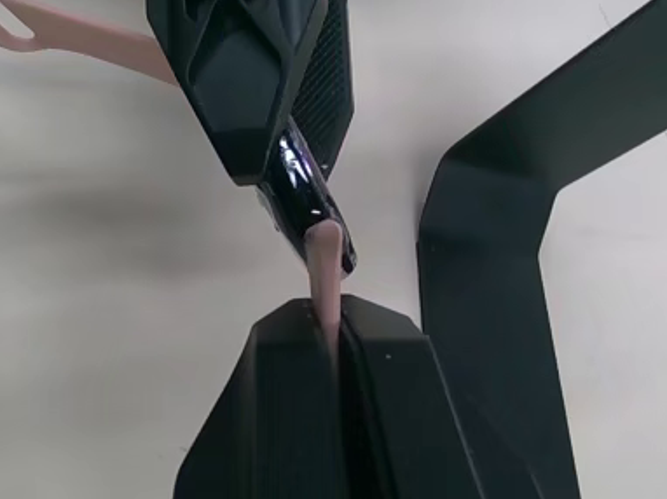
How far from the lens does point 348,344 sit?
7.9cm

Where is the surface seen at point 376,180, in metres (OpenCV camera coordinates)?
(0.014, -0.024, 0.245)

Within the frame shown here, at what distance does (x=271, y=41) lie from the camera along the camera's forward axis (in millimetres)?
99

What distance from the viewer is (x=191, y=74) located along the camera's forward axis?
100 mm

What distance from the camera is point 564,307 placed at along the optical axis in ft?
0.865

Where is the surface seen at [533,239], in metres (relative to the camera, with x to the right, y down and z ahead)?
(0.070, -0.003, 0.257)

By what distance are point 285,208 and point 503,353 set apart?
14.6cm

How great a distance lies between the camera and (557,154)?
24.4 centimetres

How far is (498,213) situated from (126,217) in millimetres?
132

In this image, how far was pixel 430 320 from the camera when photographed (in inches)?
8.90

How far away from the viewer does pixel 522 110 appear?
0.737 feet

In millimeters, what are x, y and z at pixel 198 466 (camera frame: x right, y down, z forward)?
(-13, 21, 66)

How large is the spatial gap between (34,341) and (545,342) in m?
0.167

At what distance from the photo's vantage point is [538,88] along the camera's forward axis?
8.48 inches

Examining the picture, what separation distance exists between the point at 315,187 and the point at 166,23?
0.033 metres

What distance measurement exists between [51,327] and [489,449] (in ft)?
0.420

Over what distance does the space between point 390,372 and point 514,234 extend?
0.624ft

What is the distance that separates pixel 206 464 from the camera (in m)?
0.066
